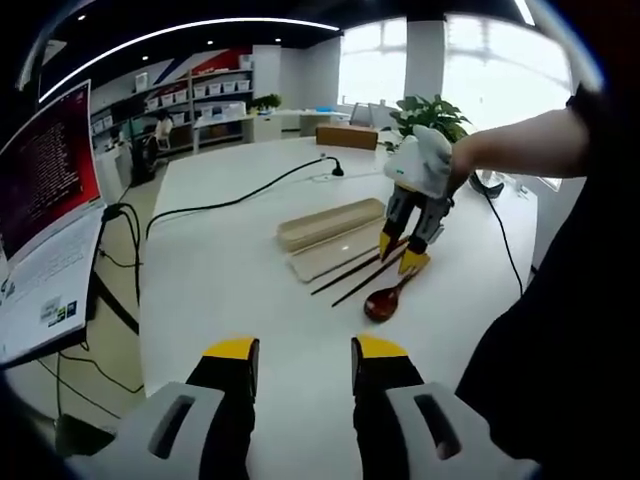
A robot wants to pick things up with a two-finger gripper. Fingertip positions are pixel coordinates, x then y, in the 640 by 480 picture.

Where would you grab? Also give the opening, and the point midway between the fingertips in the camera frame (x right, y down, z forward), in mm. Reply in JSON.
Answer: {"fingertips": [[367, 288], [404, 315]], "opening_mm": 65, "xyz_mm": [98, 80, 264]}

